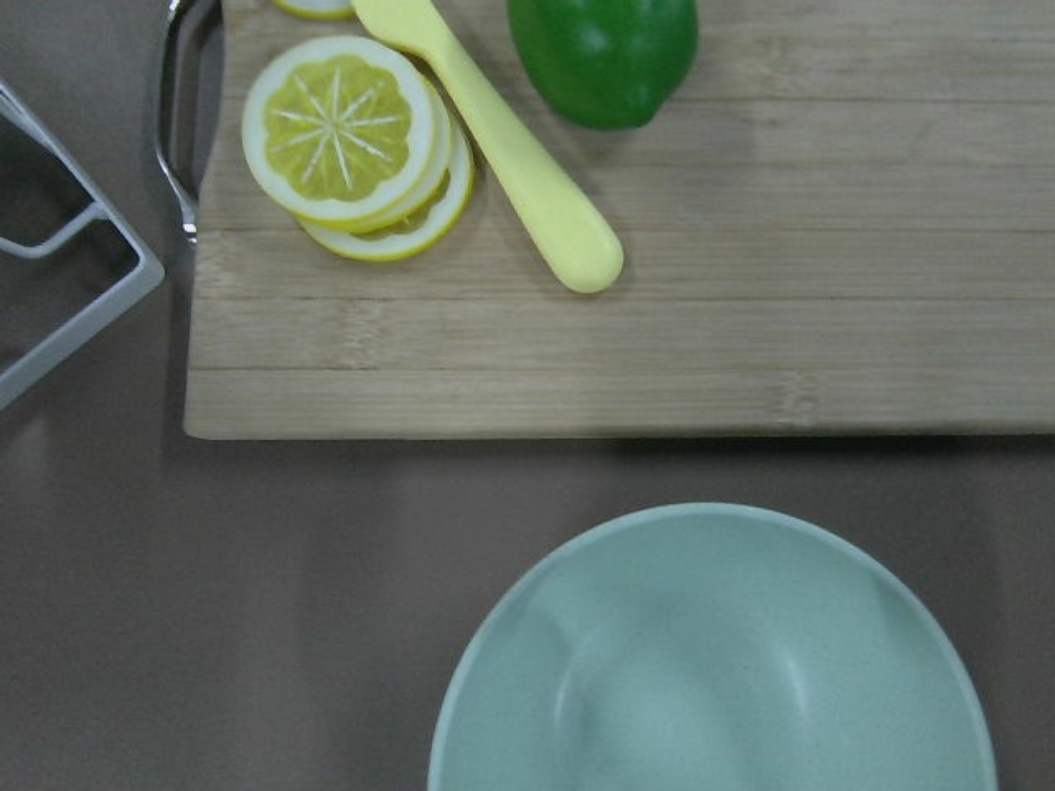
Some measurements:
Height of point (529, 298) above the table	1.5 centimetres
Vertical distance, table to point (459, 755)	4.6 centimetres
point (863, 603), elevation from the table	4.1 centimetres
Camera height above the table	24.8 centimetres
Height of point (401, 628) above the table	0.0 centimetres
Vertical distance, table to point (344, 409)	1.6 centimetres
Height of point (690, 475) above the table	0.0 centimetres
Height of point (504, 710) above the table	2.7 centimetres
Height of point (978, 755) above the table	5.2 centimetres
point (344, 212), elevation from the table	3.1 centimetres
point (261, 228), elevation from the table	1.6 centimetres
